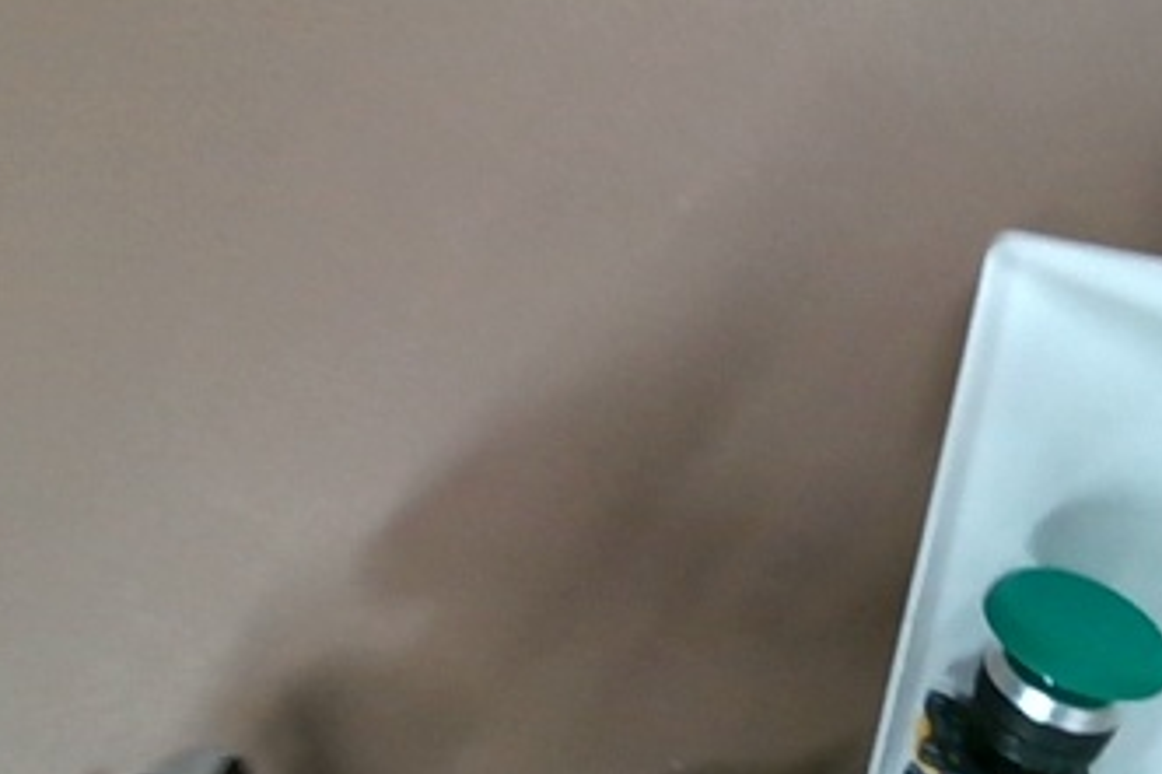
Width-wise, the button at <1048, 677> comes in at 3.6 centimeters.
